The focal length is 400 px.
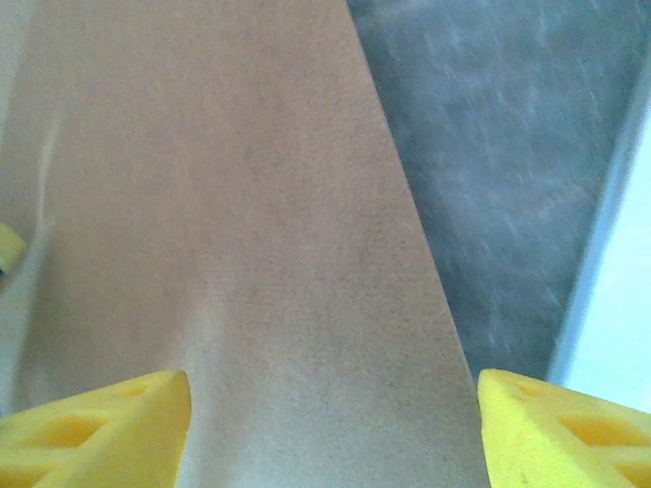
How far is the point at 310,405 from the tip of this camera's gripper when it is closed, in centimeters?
8.1

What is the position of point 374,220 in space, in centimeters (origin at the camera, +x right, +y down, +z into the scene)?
(1.7, -0.8, 14.6)

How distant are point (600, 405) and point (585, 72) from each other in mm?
123

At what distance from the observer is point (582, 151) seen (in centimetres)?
14.2

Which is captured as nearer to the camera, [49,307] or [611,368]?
[611,368]

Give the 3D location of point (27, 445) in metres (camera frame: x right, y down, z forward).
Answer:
(-0.048, 0.033, 0.063)

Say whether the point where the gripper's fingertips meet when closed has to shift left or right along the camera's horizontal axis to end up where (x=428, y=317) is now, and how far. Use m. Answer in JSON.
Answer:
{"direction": "right", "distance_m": 0.035}

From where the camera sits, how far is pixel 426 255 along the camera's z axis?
0.457ft

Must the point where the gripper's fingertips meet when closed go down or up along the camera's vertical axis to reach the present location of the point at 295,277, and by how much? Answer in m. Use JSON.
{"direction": "up", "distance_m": 0.020}

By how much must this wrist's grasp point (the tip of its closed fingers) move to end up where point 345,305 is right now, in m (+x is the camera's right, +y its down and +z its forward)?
(0.006, -0.010, 0.061)

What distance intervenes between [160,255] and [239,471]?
112 millimetres

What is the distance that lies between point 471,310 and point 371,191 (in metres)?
0.061

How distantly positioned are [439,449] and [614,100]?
0.139 metres

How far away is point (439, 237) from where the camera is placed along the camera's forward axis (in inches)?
6.31

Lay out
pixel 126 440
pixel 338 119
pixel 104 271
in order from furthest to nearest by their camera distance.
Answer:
1. pixel 104 271
2. pixel 338 119
3. pixel 126 440

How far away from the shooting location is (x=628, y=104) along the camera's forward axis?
0.138 m

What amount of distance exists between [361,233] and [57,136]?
0.217 m

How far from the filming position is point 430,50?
0.164m

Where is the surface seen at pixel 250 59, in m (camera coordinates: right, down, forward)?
(-0.035, -0.080, 0.174)

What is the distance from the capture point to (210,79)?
0.186m

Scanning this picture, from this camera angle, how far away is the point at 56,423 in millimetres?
70

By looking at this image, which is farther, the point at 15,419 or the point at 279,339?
the point at 279,339

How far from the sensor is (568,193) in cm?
14.4

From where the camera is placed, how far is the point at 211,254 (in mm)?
190

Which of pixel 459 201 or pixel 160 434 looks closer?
pixel 160 434

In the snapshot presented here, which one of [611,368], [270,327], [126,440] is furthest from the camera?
[270,327]

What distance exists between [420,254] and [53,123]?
9.73 inches
